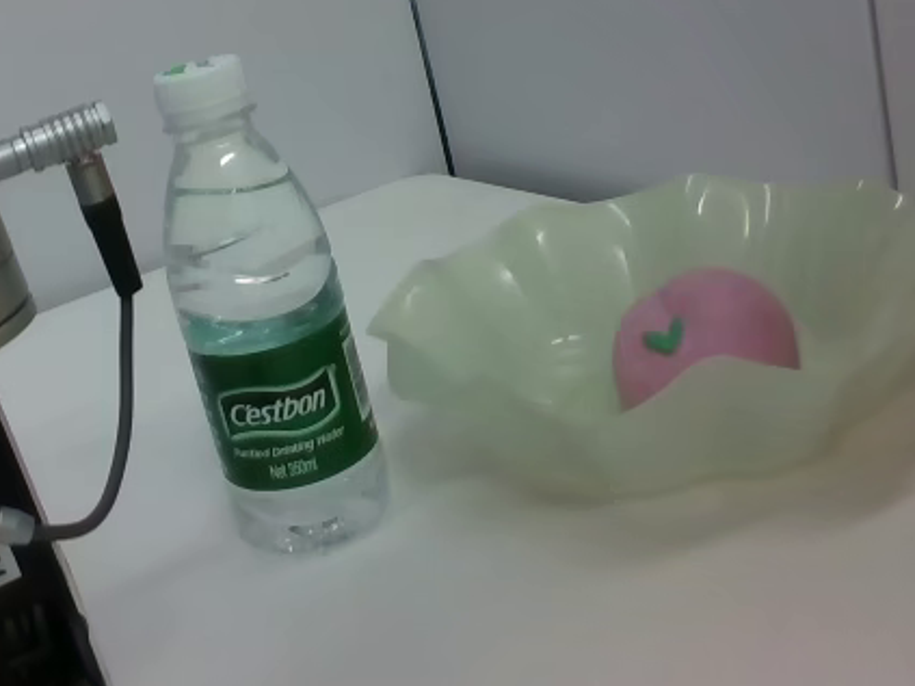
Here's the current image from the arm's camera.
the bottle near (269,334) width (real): 58 millimetres.
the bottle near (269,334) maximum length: 178 millimetres.
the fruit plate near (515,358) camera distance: 554 millimetres.
